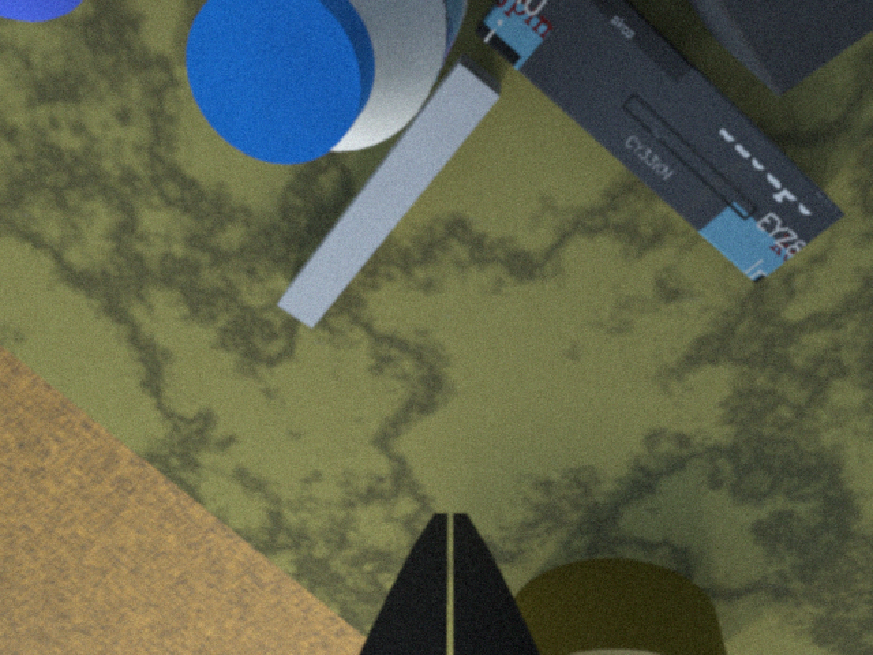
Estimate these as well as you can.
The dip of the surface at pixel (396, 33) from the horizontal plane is 63 deg.
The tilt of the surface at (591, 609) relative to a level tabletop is 90 deg.
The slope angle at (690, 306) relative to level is 0 deg.
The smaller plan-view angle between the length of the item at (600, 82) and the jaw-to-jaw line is 39 deg.
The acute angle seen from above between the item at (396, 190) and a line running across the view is 53 deg.
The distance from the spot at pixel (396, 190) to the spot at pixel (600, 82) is 7.3 cm.
